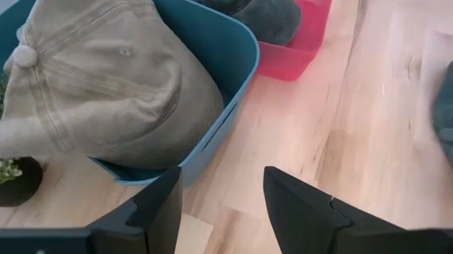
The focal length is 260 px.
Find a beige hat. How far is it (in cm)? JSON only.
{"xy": [113, 97], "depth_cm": 21.9}
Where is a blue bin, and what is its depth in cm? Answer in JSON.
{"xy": [219, 39], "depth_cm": 27.5}
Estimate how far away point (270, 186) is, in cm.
9.6
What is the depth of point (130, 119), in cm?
20.5
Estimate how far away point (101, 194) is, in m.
0.308
